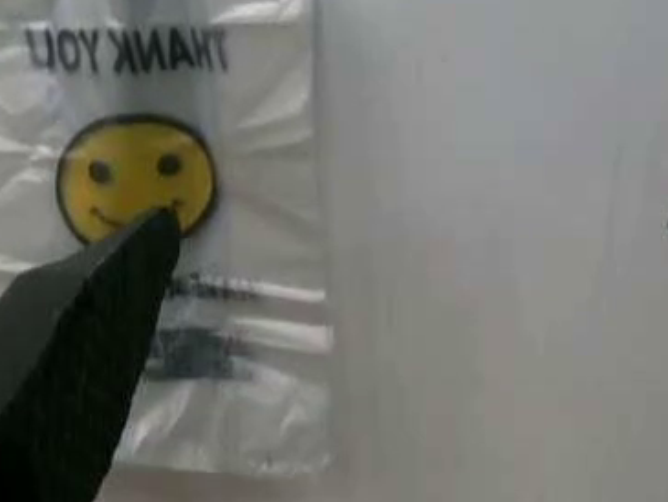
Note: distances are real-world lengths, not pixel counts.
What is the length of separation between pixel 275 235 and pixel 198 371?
0.367 feet

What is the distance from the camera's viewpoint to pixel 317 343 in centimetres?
49.2

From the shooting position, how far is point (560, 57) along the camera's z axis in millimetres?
499

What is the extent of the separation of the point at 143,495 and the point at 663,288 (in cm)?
52.8

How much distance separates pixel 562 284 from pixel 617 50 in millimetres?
163

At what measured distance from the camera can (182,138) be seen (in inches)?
18.97

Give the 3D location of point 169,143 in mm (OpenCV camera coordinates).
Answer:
(-133, -65, 483)

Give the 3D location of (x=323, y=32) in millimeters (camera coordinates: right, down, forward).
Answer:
(-9, -138, 495)

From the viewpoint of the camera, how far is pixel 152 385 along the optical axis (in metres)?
0.518

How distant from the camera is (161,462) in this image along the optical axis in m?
0.529

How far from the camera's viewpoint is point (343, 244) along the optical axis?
0.528 metres

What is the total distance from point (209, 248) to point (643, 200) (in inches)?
15.08

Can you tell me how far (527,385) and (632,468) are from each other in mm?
124

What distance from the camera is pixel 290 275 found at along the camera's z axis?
49.2cm

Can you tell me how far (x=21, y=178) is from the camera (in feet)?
1.637

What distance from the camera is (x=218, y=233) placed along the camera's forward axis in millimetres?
494

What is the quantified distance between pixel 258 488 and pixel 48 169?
29.5 centimetres

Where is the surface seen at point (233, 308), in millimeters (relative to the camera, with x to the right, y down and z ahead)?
(-84, 36, 503)
